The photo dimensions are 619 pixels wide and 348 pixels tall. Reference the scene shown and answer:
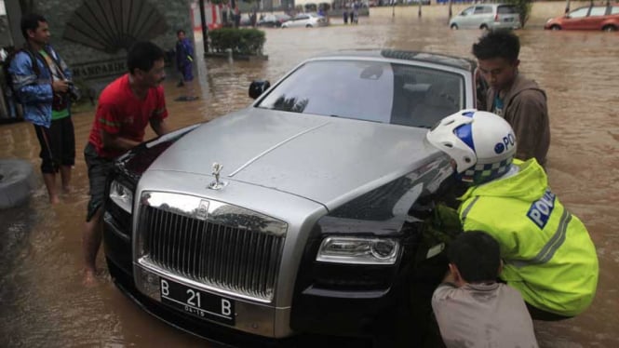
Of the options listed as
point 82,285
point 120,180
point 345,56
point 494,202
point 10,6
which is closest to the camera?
point 494,202

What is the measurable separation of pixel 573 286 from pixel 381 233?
0.87 meters

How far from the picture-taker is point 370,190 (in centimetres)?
250

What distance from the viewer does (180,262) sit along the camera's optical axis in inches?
99.6

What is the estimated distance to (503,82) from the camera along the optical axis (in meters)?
3.43

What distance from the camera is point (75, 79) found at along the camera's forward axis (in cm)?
1054

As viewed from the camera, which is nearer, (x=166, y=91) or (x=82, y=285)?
(x=82, y=285)

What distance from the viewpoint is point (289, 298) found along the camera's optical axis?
228 cm

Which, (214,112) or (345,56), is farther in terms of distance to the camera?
(214,112)

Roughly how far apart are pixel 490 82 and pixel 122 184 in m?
2.52

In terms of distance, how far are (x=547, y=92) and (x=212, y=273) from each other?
10.6 metres

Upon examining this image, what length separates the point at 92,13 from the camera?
11055 mm

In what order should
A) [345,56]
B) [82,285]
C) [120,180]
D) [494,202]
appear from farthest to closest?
[345,56], [82,285], [120,180], [494,202]

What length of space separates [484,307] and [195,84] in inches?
480

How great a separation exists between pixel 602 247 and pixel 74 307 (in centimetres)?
418

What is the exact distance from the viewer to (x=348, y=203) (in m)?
2.38

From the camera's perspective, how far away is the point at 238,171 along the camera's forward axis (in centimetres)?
263

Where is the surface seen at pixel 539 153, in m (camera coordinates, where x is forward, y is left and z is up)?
(3.37, -1.55, 0.13)

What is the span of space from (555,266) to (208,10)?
168 ft

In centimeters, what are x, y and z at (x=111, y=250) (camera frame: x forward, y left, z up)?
(286, 113, -44)

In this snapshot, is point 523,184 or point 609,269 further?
point 609,269

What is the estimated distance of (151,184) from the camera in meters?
2.61

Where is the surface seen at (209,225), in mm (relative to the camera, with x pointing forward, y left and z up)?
(2387, 475, -246)
